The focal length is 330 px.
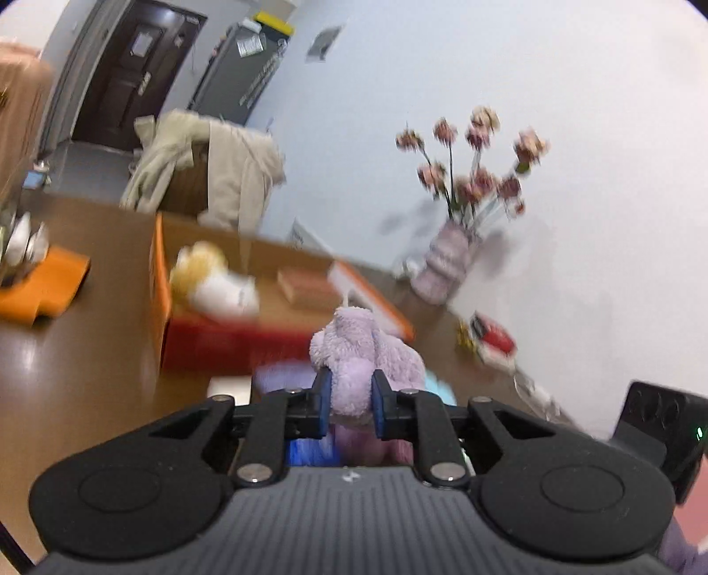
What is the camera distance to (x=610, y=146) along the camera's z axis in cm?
64.2

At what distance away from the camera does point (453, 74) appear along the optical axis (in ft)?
3.506

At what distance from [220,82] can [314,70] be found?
41.00 inches

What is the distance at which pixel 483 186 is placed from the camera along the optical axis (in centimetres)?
75.0

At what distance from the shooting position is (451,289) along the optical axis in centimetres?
100.9

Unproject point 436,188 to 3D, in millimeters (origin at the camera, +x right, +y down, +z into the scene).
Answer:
(224, -287, 838)

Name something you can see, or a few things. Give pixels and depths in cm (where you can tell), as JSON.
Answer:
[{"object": "brown table", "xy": [89, 354], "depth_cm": 23.0}, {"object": "yellow-and-white plush", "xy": [213, 283], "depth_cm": 36.4}, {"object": "purple plush toy", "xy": [363, 354]}]

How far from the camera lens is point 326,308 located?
21.76 inches

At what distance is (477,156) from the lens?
3.211 feet

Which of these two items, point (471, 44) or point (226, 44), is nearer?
point (471, 44)

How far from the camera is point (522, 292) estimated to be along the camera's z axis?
0.834 meters

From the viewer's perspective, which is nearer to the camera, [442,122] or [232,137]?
[442,122]

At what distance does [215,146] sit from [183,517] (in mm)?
1201

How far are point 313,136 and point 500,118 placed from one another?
3.796 feet

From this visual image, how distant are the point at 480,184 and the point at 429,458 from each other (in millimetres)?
812

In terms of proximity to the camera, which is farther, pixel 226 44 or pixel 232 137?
pixel 226 44

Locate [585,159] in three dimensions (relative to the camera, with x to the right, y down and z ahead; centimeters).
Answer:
(65.8, -38.2, 70.5)

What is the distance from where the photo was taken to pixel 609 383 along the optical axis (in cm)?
61.7
